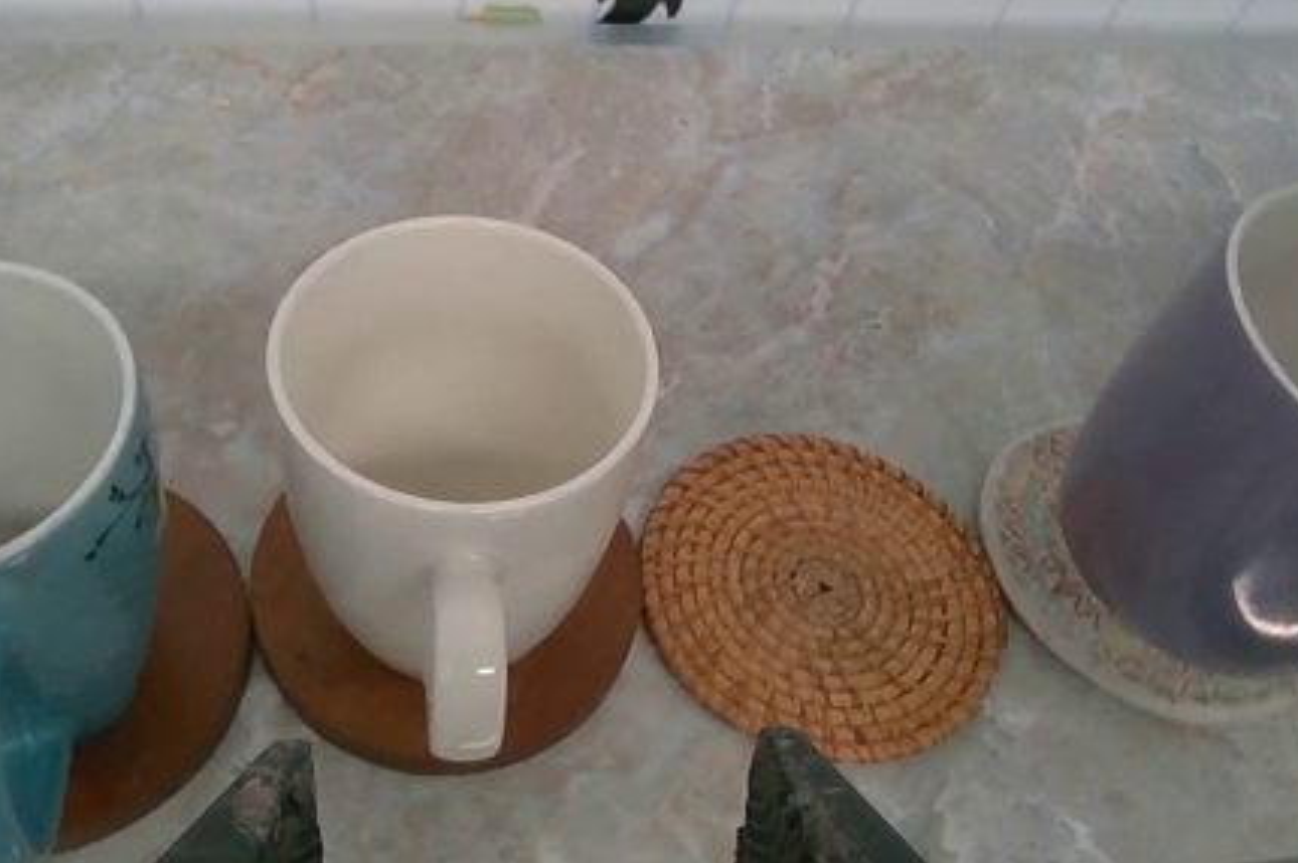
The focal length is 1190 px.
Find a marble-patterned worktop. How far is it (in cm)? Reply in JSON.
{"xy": [822, 236], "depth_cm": 45.3}
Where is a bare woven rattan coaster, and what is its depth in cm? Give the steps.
Location: (822, 586)
Opposite edges: (648, 524), (994, 673)
Size in the image = sqrt((994 - 648)^2 + (673 - 524)^2) = 377 px
True size ≈ 10.6 cm
Distance from the camera = focal length * true size / size in the image = 1190 * 10.6 / 377 = 33.5 cm
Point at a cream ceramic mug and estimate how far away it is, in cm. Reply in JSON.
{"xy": [460, 417], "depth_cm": 30.7}
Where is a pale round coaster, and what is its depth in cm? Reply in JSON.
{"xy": [1021, 535], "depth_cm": 35.9}
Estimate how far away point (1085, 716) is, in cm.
33.0
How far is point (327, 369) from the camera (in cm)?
26.9
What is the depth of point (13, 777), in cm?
21.0
